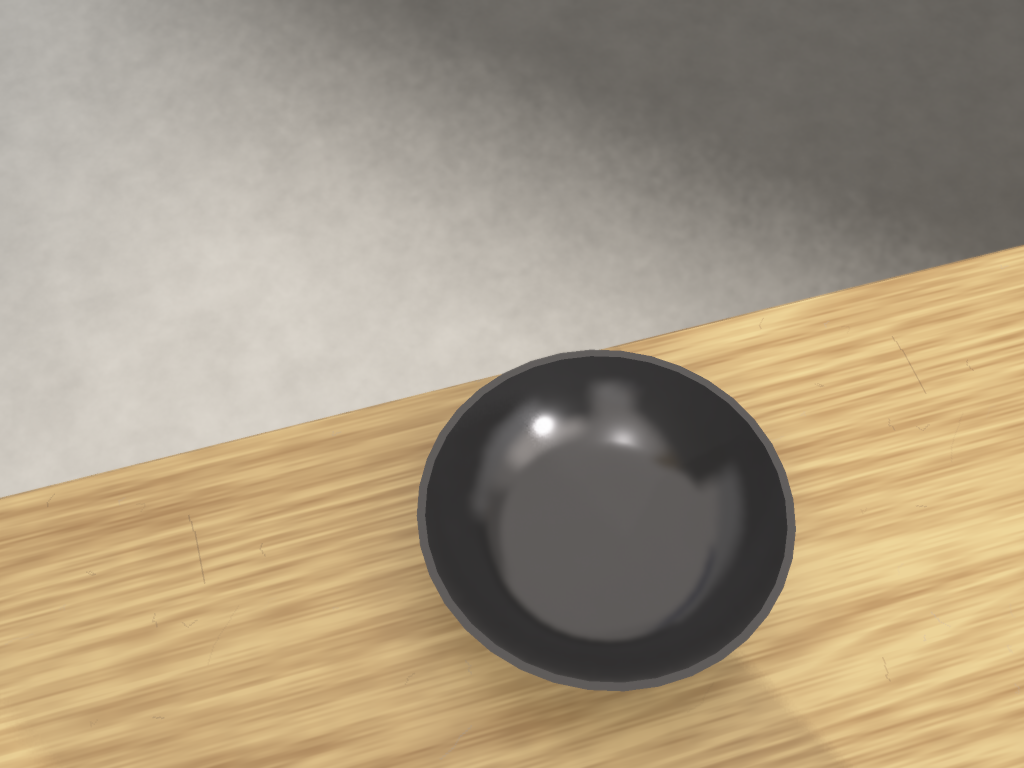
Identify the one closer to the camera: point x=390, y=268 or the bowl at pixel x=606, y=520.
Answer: bowl at pixel x=606, y=520
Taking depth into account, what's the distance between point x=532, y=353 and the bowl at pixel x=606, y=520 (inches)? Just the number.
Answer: 45.9
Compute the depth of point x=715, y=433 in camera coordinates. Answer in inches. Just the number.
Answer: 20.0
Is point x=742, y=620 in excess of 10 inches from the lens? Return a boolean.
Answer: True
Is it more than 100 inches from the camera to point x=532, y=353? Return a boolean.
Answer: False
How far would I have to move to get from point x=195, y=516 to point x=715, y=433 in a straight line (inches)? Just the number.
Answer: 8.0
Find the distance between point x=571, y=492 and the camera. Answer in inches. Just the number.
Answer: 20.3
